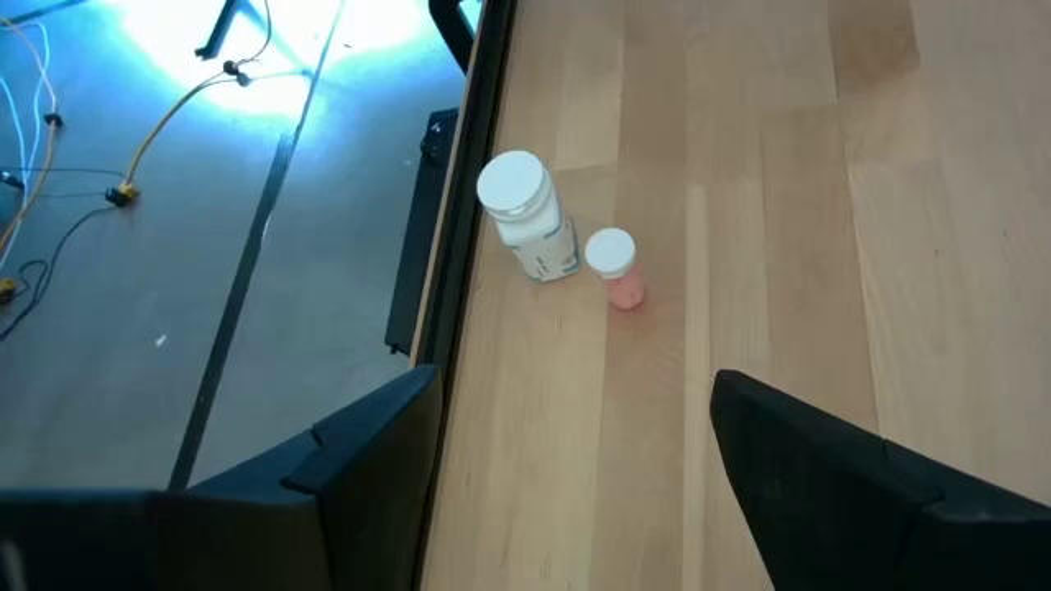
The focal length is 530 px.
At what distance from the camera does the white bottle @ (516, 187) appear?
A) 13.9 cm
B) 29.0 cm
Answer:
B
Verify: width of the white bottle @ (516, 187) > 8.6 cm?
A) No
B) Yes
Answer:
A
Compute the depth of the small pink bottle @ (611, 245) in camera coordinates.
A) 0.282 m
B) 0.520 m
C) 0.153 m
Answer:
A
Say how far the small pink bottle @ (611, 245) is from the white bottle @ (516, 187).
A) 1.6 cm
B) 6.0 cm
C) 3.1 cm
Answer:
B
